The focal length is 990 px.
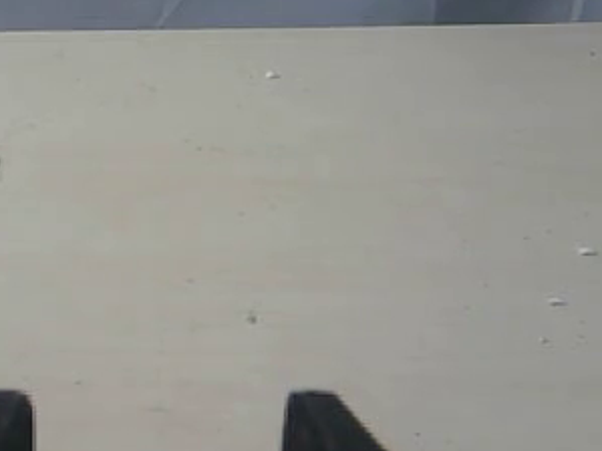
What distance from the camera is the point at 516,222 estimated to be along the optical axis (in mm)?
501

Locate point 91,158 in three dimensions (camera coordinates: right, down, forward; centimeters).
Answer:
(-11.2, -3.6, 52.2)

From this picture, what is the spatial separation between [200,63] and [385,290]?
0.805ft

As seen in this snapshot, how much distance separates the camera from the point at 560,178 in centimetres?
53.8

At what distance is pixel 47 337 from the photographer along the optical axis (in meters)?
0.40

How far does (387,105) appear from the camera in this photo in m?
0.59

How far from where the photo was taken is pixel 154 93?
59.0 cm

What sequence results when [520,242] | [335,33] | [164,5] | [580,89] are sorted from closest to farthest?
[520,242]
[580,89]
[335,33]
[164,5]

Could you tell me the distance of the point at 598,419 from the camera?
39.3cm

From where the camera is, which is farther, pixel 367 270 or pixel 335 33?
pixel 335 33

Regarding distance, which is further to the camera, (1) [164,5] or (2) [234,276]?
(1) [164,5]

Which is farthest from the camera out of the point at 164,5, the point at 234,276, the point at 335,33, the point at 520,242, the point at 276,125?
the point at 164,5

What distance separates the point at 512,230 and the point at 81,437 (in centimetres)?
23.8

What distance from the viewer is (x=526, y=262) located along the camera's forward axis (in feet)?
1.56

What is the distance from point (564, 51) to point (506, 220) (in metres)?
0.22

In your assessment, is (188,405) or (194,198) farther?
(194,198)

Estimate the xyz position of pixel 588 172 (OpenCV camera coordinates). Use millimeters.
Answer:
(148, -28, 546)

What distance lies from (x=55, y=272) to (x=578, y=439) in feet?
0.73

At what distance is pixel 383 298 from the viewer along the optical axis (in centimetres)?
44.3

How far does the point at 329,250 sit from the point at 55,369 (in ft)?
0.48

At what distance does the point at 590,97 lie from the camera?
0.62m

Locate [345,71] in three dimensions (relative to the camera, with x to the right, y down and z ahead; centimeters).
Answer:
(2.7, -9.7, 62.9)

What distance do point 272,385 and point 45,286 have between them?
11.3cm
